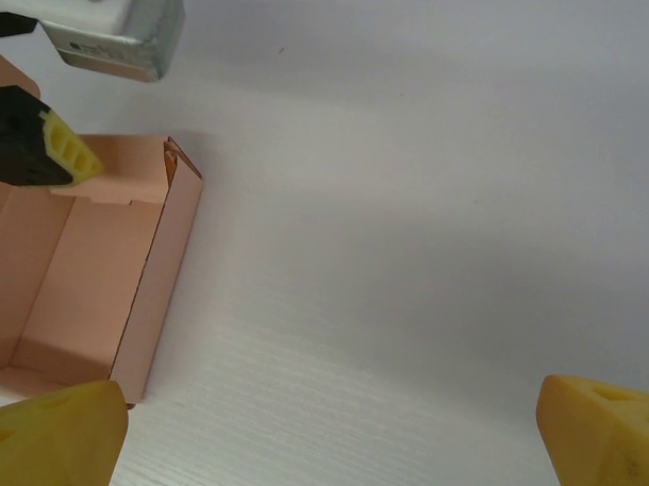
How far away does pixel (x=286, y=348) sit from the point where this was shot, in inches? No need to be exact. approximately 9 in
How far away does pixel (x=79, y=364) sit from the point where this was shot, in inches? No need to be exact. approximately 10 in
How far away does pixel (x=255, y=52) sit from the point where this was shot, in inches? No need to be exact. approximately 12 in
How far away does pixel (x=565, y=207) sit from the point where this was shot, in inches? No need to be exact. approximately 9 in
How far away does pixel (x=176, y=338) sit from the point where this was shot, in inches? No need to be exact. approximately 10 in
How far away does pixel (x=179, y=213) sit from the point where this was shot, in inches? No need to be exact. approximately 10 in
